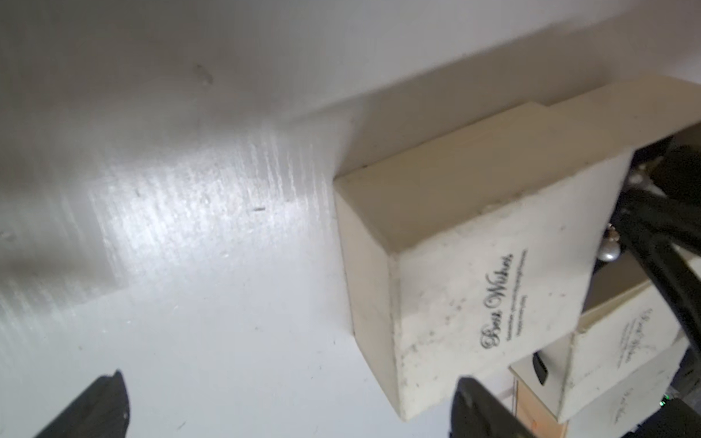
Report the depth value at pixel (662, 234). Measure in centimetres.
Maybe 14.7 cm.
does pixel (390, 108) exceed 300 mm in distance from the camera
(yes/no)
no
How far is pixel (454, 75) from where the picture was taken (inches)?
About 4.9 in.
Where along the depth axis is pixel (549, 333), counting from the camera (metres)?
I'd say 0.166 m.
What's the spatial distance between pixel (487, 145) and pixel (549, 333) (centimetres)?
Looks like 7.8 cm.
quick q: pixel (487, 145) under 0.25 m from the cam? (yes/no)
yes
